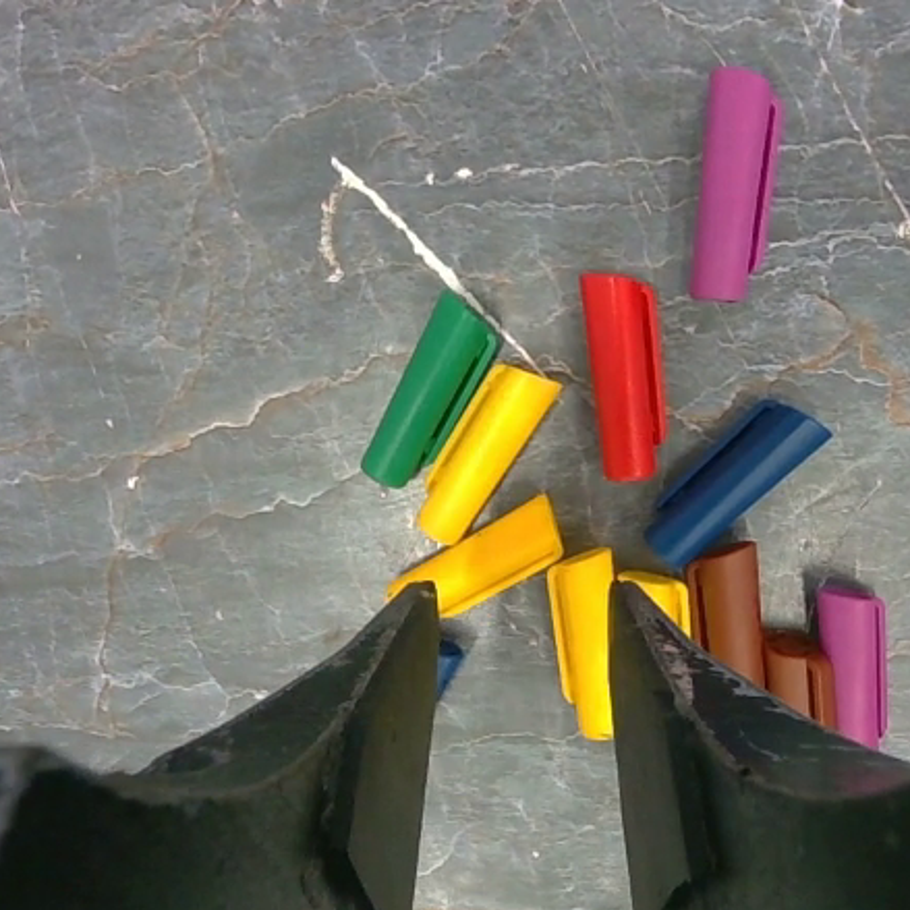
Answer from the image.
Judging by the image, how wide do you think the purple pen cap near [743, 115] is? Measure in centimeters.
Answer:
About 1.4 centimeters across.
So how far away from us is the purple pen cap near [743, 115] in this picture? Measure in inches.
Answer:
Looks like 5.8 inches.
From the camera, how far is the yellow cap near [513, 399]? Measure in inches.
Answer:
Depth: 6.4 inches.
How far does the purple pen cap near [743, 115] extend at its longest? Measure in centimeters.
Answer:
About 4.1 centimeters.
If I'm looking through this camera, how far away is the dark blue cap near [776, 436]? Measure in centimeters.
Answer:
Roughly 15.9 centimeters.
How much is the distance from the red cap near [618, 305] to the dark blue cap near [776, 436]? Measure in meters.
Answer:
0.040 meters
